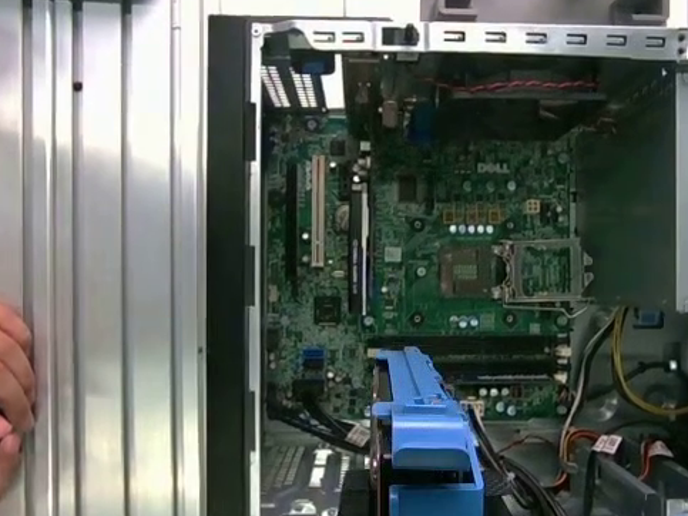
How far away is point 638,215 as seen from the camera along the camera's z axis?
1.148ft

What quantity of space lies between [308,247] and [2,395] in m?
0.254

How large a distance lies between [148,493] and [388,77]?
14.83 inches

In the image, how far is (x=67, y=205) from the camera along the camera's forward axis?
0.480m

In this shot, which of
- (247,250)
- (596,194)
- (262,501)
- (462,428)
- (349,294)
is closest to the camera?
(462,428)

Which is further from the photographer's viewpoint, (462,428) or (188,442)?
(188,442)

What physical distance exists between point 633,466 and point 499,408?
0.339 ft

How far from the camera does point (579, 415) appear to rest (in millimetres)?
447

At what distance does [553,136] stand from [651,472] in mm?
244

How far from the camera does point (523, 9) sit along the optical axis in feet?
1.537

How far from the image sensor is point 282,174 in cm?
45.4

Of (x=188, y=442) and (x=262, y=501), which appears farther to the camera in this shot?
(x=188, y=442)

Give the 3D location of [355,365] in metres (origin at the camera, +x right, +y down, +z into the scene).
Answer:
(0.010, 0.085, 0.447)

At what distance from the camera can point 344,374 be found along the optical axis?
446mm

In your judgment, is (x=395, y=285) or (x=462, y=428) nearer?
(x=462, y=428)

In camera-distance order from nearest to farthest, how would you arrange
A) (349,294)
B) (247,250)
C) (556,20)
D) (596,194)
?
(247,250) → (349,294) → (596,194) → (556,20)

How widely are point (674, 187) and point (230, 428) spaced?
0.913 feet

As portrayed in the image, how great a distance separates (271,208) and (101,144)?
15.5 centimetres

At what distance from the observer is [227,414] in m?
0.292

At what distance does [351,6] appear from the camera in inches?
18.94

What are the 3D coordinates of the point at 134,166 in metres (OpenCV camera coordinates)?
(-0.172, -0.075, 0.481)

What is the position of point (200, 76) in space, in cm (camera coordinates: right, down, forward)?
(-11.8, -15.0, 48.2)

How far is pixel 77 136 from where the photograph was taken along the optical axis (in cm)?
48.7
